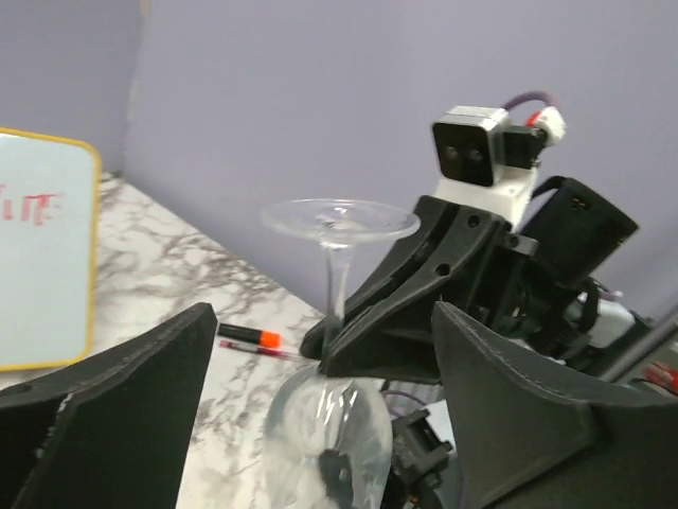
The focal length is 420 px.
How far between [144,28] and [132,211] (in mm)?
349

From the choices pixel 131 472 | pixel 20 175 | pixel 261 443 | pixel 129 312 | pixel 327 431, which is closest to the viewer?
pixel 131 472

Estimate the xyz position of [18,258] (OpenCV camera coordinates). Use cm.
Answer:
(-38.1, -0.2, 48.2)

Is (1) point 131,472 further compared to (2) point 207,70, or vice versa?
(2) point 207,70

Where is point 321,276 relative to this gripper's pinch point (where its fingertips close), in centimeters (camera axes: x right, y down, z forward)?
(-3.6, 1.5, 70.4)

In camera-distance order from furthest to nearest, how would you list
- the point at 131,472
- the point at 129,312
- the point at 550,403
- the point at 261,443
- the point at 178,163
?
the point at 178,163 → the point at 129,312 → the point at 261,443 → the point at 131,472 → the point at 550,403

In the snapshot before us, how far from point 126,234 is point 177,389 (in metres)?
0.760

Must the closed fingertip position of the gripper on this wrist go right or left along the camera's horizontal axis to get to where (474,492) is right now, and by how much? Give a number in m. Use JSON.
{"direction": "right", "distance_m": 0.041}

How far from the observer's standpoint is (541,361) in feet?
0.301

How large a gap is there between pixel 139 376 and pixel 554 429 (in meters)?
0.085

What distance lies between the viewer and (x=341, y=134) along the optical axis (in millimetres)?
715

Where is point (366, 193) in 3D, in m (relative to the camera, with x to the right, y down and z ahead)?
(0.042, -0.118, 0.743)

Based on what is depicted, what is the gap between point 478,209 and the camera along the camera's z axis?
22.6 centimetres

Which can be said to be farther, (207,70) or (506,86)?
(207,70)

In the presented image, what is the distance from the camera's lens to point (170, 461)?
0.363ft

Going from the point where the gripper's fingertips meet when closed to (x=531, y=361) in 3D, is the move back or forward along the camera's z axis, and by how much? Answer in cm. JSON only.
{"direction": "back", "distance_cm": 5.8}

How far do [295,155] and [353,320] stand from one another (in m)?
0.611

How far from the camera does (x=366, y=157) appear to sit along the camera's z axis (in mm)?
716

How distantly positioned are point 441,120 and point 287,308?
0.609 meters

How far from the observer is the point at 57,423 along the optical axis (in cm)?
6.7

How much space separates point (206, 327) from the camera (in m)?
0.140

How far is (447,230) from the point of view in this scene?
24.2 centimetres

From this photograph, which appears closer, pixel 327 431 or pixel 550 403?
pixel 550 403

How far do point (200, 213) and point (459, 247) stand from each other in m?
0.787

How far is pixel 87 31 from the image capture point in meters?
0.685

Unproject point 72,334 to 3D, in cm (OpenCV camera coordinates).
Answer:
(-34.0, 9.4, 51.7)

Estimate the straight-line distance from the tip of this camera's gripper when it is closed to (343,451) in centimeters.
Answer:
9.1
